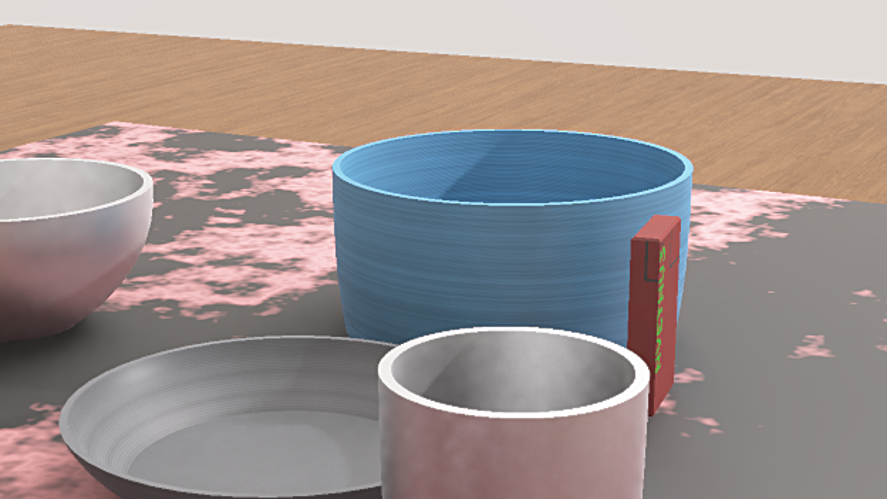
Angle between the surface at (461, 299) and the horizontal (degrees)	87°
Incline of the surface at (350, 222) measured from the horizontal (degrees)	89°
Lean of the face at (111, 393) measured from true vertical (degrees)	33°
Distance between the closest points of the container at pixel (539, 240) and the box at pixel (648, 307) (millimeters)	12 millimeters
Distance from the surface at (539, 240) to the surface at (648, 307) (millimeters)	46 millimeters
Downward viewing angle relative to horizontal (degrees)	15°
